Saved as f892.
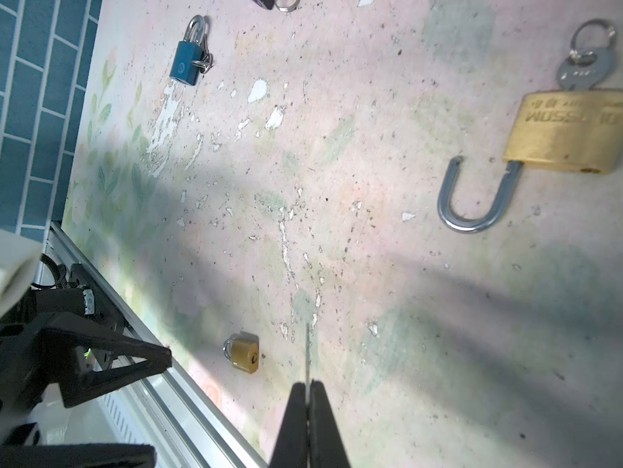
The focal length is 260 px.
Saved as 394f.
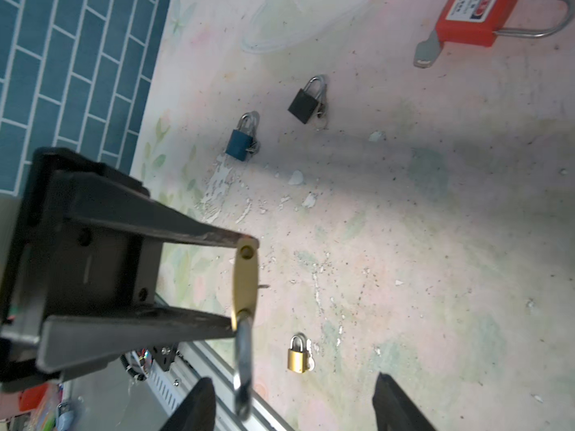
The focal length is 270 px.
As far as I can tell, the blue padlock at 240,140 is three hundred ninety-two millimetres from the camera.
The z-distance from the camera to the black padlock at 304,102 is three hundred thirty-two millimetres.
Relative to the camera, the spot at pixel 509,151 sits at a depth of two hundred twelve millimetres.
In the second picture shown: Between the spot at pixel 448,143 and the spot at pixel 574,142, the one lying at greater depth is the spot at pixel 448,143.
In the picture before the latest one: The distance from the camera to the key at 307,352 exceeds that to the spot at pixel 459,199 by thirty-five millimetres.
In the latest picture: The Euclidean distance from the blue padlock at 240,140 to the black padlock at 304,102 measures one hundred nine millimetres.
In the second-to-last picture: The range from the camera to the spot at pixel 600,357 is one hundred three millimetres.
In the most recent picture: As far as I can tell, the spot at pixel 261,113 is three hundred ninety-four millimetres from the camera.
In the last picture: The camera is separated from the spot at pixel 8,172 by five hundred forty-seven millimetres.
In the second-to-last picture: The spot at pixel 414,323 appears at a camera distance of one hundred forty millimetres.
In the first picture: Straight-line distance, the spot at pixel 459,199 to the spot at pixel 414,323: sixty-four millimetres.
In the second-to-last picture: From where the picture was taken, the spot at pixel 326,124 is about one hundred eighty-four millimetres away.
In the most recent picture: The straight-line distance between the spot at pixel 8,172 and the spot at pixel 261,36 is five hundred forty-eight millimetres.
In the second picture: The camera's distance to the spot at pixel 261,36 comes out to four hundred nineteen millimetres.
